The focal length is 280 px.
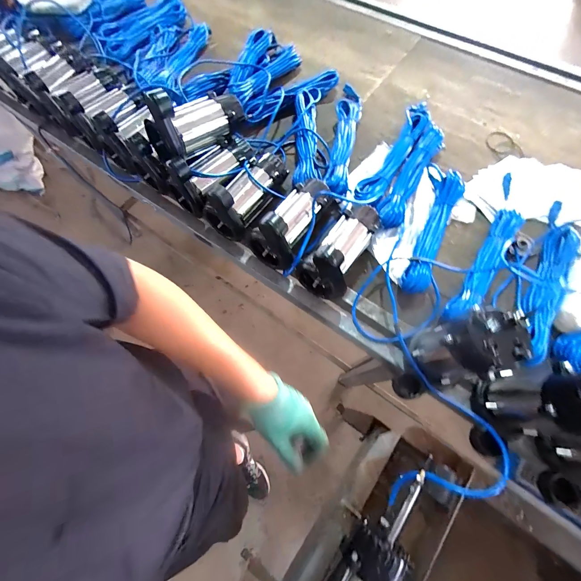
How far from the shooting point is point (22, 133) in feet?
5.351

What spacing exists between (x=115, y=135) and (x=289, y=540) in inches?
62.32

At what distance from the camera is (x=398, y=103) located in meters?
0.907

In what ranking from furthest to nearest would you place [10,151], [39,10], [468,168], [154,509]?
[10,151] → [39,10] → [468,168] → [154,509]

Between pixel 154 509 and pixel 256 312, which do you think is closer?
pixel 154 509

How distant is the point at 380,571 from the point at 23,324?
22.42 inches

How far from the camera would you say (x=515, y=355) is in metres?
0.388

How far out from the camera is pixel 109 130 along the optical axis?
74.3cm

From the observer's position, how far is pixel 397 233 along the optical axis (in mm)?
729

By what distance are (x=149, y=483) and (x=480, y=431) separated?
57.7cm

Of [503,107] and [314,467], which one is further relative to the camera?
[314,467]

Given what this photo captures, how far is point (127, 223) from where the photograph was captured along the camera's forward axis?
1619 millimetres

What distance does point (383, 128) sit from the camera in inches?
34.10

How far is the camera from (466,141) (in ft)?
2.776

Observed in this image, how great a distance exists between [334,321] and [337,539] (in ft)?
1.347

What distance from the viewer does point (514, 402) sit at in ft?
1.657

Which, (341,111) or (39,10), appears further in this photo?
(39,10)

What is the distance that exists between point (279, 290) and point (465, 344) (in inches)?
16.04

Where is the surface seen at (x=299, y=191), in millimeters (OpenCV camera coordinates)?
(23, -245, 690)

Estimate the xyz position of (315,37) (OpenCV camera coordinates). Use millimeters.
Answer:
(97, -974, 1074)

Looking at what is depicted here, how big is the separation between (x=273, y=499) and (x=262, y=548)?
0.169 meters

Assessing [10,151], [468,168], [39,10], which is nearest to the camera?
[468,168]

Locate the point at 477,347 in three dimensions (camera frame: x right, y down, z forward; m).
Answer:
(0.274, 0.083, 0.409)
